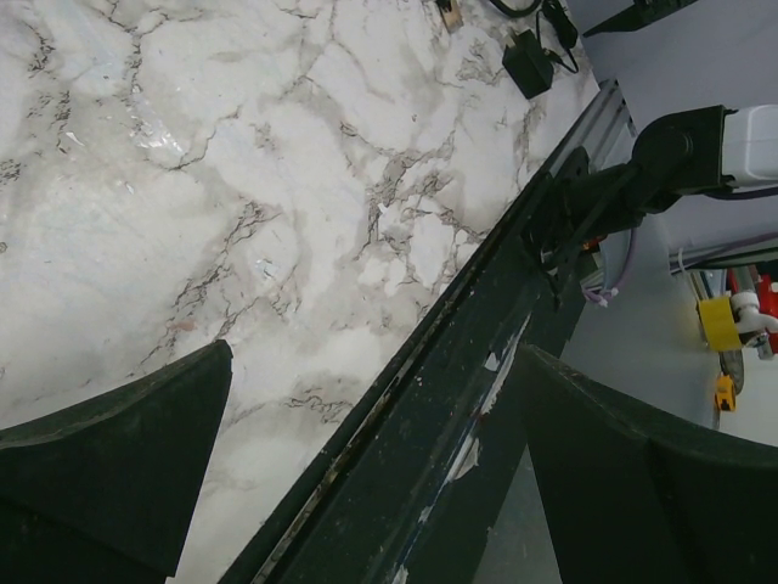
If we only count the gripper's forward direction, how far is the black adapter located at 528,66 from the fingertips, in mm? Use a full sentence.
The gripper's remaining advance to be level with the black adapter located at 528,66 is 368 mm.

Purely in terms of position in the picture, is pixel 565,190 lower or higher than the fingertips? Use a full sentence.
Pixel 565,190 is higher in the picture.

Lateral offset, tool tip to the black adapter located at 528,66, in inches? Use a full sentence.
The left/right displacement of the black adapter located at 528,66 relative to the tool tip is 5 in right.

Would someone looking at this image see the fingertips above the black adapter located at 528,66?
No.

